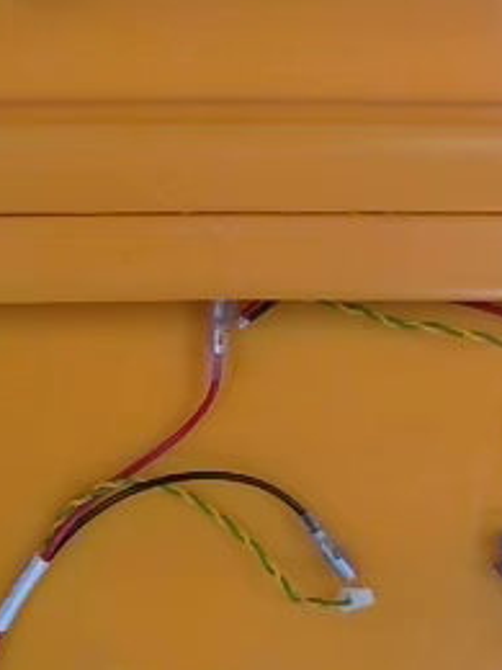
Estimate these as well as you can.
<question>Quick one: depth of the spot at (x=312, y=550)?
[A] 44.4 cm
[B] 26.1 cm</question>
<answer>B</answer>
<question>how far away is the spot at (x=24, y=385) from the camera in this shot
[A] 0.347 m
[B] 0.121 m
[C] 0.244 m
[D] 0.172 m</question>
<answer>C</answer>
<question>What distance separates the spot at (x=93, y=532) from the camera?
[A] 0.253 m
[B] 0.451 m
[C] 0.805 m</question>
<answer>A</answer>
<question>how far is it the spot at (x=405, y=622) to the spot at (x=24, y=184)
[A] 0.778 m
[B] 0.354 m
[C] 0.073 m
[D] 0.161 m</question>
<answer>D</answer>
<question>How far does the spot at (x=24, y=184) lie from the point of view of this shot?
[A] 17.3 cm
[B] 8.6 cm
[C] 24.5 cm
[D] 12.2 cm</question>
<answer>A</answer>
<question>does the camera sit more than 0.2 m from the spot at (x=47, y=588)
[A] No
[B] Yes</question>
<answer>B</answer>
